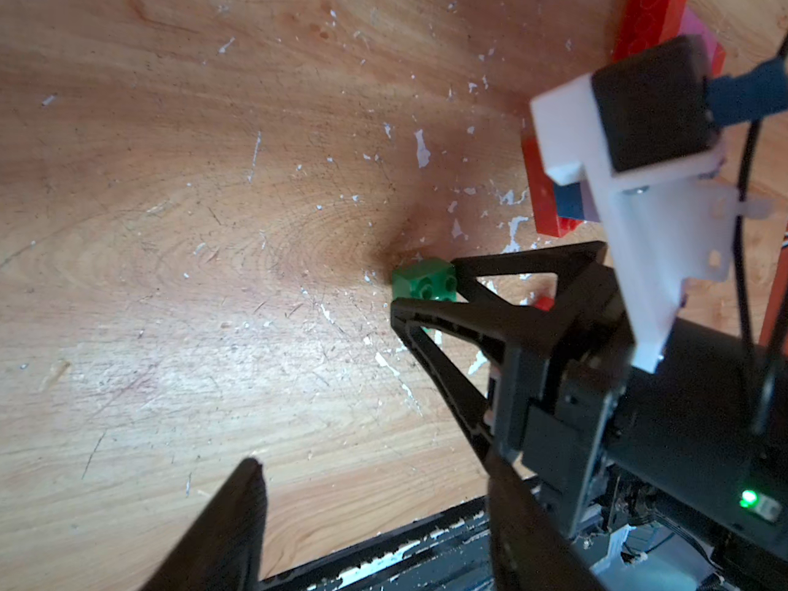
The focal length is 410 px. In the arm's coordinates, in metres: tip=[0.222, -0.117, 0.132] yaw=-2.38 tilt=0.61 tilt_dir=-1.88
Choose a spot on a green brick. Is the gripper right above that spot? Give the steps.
Green brick: at (426, 279)
Going straight down, the gripper lands at: (238, 316)
Error right in the image ≈ 0.096 m
Error up in the image ≈ 0.008 m
Image right, in the arm's axes = (cos(yaw), sin(yaw)) = (cos(-2.38), sin(-2.38)) = (-0.724, -0.690)
Image up, in the arm's axes = (-sin(yaw), cos(yaw)) = (0.690, -0.724)
Move = error right × image right + error up × image up = 0.096 × (-0.724, -0.690) + 0.008 × (0.690, -0.724) = (-0.064, -0.072) m
New position = tip + move = (0.222, -0.117) + (-0.064, -0.072) = (0.158, -0.189) m
Distance to move = √((-0.064)² + (-0.072)²) = 0.096 m
Lined up (within 0.02 m)? 0.096 ≥ 0.02, so no
